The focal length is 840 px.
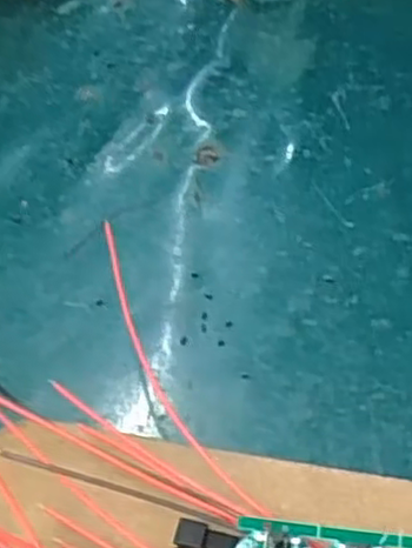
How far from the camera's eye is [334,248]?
1.011 ft

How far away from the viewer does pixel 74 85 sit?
1.252 ft

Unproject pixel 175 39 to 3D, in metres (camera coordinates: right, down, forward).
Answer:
(-0.013, -0.106, 0.395)

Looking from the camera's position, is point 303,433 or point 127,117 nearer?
point 303,433

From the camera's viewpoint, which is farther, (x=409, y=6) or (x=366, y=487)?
(x=409, y=6)

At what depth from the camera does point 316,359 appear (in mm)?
277

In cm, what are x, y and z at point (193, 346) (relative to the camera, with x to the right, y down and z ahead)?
(-0.4, 2.5, 28.5)

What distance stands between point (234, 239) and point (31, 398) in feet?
0.308

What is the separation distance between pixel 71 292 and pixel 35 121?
3.81 inches

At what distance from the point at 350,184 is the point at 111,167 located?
96 mm

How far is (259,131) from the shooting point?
35.2 cm

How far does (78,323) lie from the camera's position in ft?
0.972

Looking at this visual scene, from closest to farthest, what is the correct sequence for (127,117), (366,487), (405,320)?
(366,487), (405,320), (127,117)

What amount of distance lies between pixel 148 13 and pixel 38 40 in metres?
0.053

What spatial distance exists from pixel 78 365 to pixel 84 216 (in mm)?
68

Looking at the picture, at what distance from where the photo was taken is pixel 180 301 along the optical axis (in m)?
0.298

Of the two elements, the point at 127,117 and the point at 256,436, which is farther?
the point at 127,117

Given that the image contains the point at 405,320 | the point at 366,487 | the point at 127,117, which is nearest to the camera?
the point at 366,487

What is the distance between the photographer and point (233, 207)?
0.327 meters

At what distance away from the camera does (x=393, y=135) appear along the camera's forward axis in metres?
0.347

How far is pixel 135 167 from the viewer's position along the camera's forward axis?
34.5 cm

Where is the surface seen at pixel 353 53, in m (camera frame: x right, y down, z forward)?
(0.066, -0.098, 0.378)

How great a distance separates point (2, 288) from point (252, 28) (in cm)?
17.3
